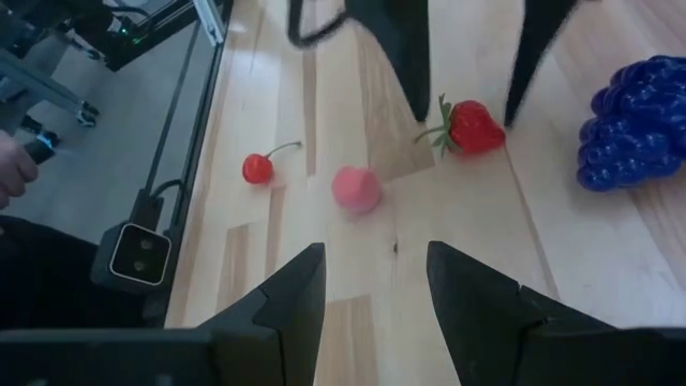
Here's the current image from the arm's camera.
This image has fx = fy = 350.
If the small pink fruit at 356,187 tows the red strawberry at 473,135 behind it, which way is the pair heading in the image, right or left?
Left.
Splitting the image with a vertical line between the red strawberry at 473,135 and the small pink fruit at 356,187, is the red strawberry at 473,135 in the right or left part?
Right.
